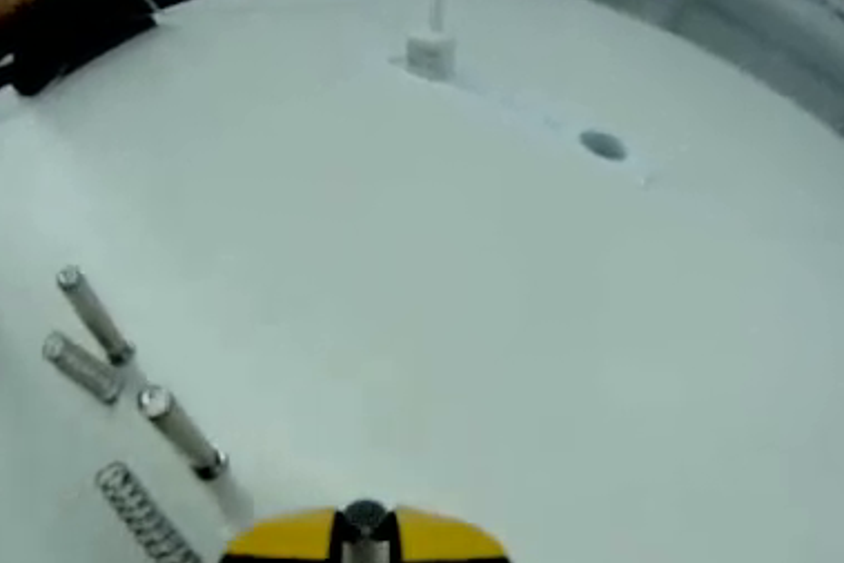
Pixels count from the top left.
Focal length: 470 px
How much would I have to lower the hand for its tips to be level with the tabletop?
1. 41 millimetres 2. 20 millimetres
1.

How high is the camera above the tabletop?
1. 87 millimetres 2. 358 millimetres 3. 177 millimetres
3.

